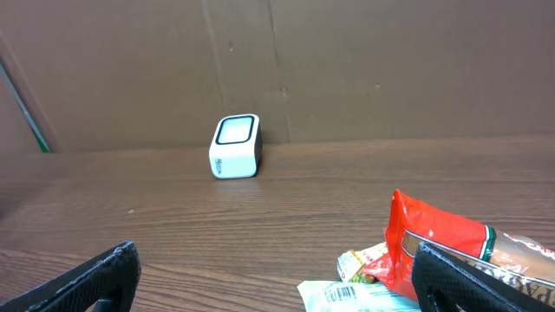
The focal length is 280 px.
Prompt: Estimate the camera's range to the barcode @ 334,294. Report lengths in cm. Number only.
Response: 22

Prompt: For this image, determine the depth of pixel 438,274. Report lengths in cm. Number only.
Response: 8

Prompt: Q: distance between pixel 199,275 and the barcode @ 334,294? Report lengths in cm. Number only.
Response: 19

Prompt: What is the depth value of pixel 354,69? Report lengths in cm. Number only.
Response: 56

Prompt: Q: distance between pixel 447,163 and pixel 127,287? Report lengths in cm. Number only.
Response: 52

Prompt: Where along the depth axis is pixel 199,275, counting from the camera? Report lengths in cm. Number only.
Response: 34

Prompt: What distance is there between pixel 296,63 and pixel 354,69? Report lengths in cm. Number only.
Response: 12

